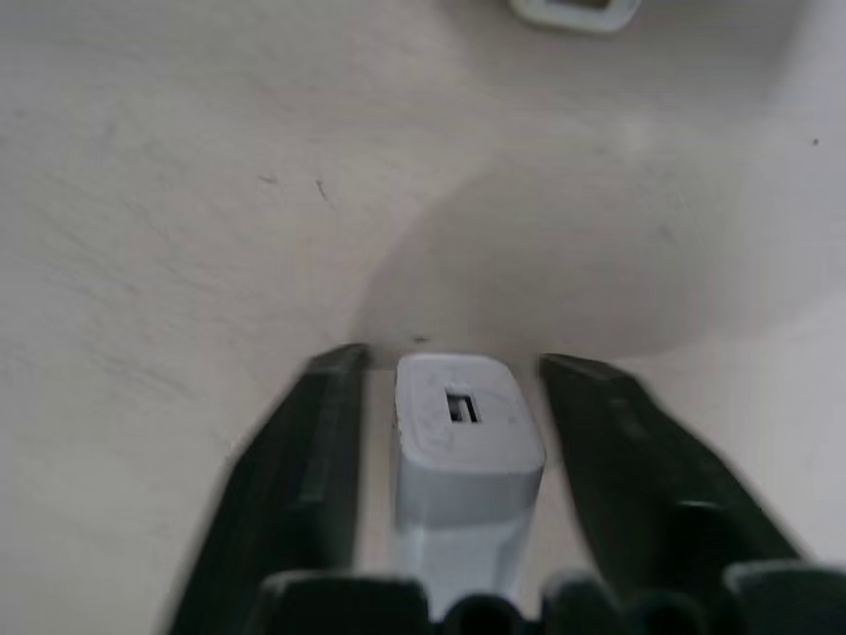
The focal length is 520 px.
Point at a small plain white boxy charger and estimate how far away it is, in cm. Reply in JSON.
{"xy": [471, 455], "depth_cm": 8.5}
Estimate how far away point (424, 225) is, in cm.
9.7
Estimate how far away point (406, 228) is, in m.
0.10
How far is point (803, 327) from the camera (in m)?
0.11
